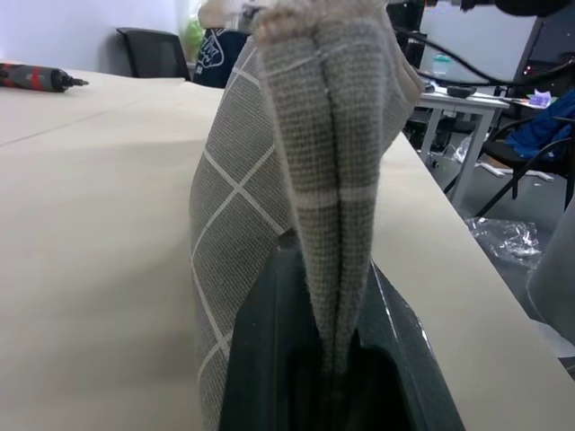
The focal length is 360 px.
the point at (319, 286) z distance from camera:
0.060 m
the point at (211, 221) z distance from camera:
0.123 m
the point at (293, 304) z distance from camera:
0.062 m
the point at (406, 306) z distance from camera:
0.069 m
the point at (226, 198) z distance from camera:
0.120 m
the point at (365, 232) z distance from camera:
0.060 m
